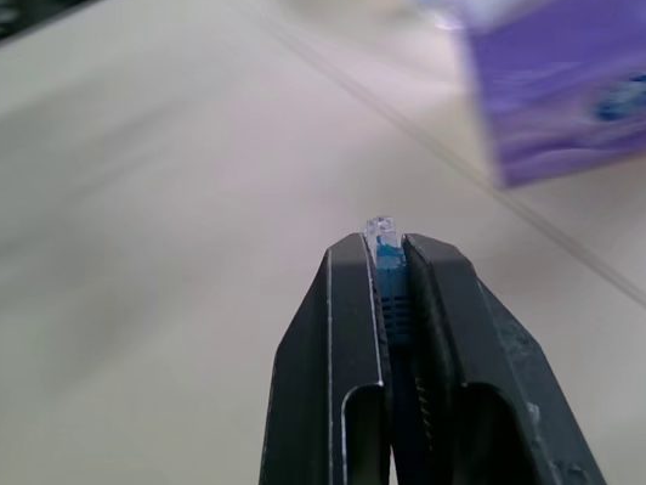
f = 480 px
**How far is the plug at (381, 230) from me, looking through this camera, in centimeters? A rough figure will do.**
~10 centimeters

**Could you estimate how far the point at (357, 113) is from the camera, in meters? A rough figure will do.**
~0.32 meters

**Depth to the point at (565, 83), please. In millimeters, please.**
~200 millimeters

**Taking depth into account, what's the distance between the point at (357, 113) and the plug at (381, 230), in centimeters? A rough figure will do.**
~23 centimeters

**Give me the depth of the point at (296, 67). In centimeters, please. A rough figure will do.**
~38 centimeters

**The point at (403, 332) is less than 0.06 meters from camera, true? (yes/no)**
No

